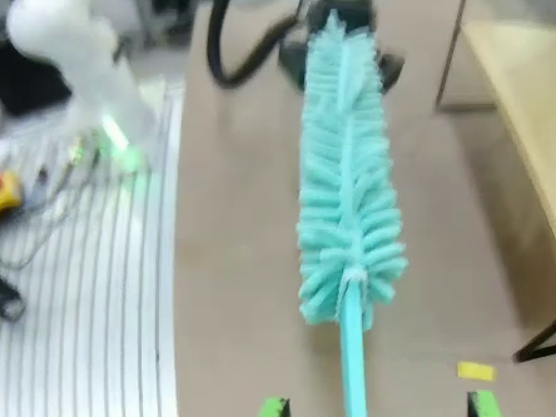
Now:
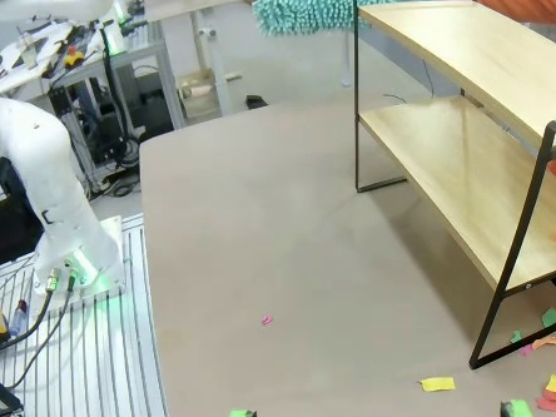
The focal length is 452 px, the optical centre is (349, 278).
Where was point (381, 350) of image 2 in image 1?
[424, 315]
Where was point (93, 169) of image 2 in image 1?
[152, 17]
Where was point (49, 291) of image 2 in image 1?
[71, 162]
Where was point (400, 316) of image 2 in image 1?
[454, 278]
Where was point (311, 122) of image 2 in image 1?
[396, 16]
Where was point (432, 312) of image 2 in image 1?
[491, 282]
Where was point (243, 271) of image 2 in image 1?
[286, 182]
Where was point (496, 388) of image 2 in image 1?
[535, 391]
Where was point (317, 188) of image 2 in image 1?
[390, 97]
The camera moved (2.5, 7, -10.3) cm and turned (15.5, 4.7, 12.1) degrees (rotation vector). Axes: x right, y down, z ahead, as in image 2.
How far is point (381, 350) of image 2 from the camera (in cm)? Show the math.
In image 1: (424, 315)
Lens distortion: small
With the camera's turn undone = (424, 315) rotated by (-15.5, -4.7, -12.1) degrees = (409, 428)
Shift in y = 428 − 350 = 78 px
Pixels from centre = 428 − 278 = 150 px
Depth = (focal length × move down − pixels from centre × move ahead) / shift = (452 × 7 − 150 × (-10.3)) / 78 = (3164 − (-1545)) / 78 = 4709 / 78 = 60.4 cm
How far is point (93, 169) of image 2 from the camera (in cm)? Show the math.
In image 1: (152, 17)
Lens distortion: too large to triangulate
Estimated depth ≈ 213.4 cm
